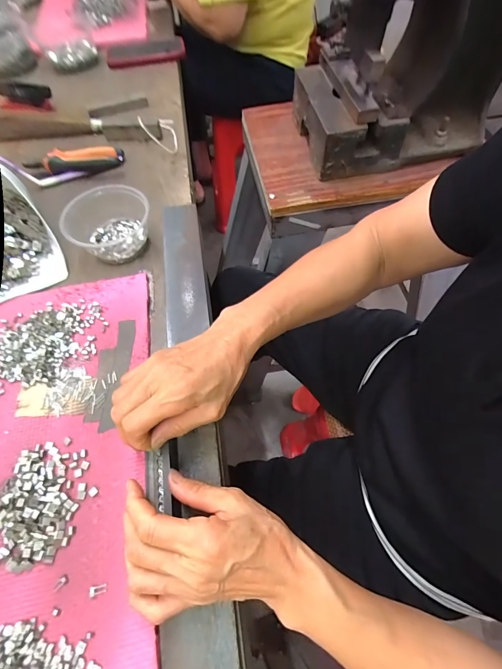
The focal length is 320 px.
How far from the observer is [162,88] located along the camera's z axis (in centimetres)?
62.0

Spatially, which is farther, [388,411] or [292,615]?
[388,411]

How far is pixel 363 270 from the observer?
0.333 metres

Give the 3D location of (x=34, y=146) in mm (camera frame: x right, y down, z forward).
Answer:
(-377, -328, 565)

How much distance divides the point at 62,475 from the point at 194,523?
148 mm

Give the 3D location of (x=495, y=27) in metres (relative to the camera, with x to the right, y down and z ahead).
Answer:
(0.333, -0.419, 0.443)

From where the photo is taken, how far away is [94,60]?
67.7 centimetres

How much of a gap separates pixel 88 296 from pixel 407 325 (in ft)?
1.481

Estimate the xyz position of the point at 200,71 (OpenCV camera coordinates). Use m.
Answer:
(-0.139, -0.726, 0.897)

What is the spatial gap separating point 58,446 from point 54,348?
0.106 metres

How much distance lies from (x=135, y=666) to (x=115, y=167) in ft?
1.934

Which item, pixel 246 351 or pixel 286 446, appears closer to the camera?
pixel 246 351

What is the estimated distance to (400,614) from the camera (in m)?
0.244

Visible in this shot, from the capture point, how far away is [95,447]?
0.307 m

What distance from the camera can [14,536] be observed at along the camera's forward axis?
0.881ft

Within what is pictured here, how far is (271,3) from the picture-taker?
770 millimetres

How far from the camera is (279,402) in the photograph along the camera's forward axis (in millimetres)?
1077

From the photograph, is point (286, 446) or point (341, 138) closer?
point (341, 138)

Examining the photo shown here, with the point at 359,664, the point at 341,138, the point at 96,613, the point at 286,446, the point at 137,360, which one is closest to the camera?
the point at 359,664

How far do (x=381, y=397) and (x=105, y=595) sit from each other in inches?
12.73

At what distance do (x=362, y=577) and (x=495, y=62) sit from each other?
28.43 inches

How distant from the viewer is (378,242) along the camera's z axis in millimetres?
334

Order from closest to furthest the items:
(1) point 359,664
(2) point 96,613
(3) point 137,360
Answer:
(1) point 359,664 < (2) point 96,613 < (3) point 137,360
